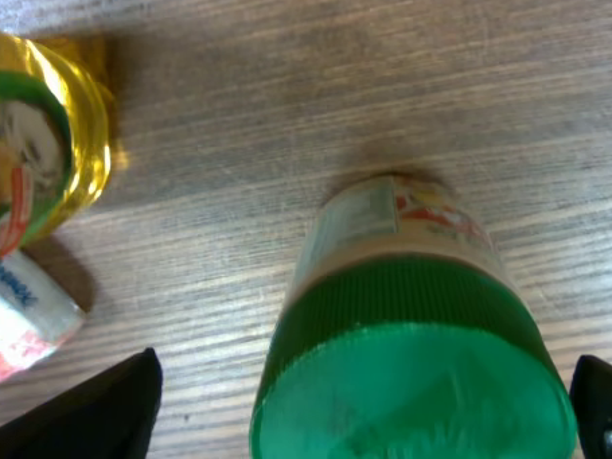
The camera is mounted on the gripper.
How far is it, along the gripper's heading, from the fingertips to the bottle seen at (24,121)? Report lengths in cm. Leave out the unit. 4.0
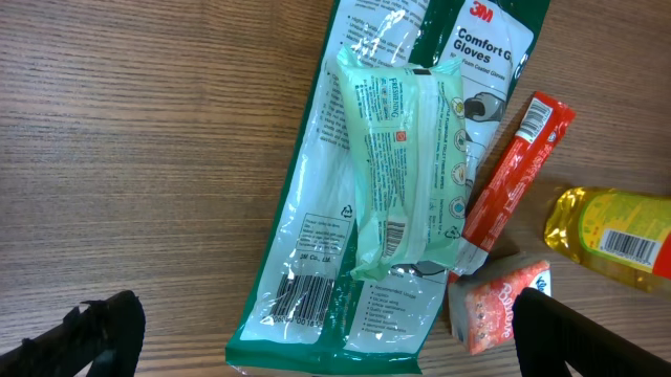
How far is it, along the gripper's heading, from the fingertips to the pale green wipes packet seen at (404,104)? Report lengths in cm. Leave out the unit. 11.0
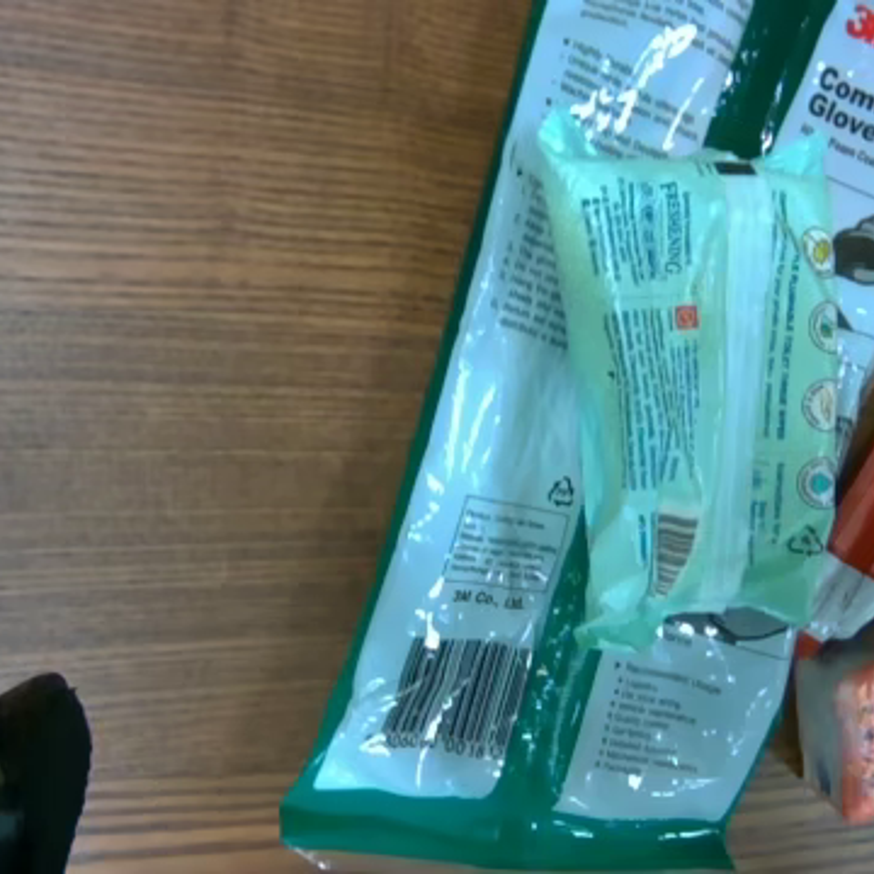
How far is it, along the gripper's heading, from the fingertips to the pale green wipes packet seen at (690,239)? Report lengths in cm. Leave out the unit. 10.9
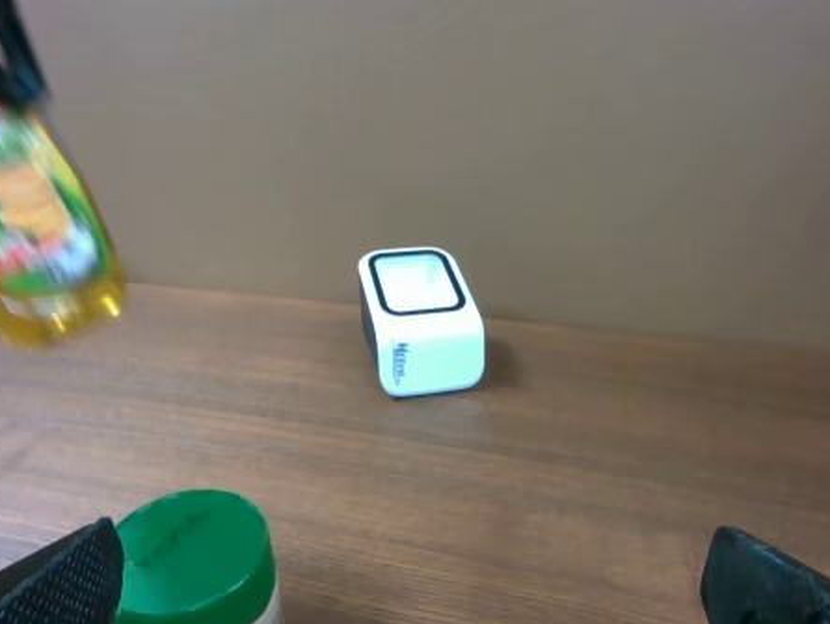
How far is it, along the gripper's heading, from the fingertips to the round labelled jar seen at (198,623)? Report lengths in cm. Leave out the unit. 6.0
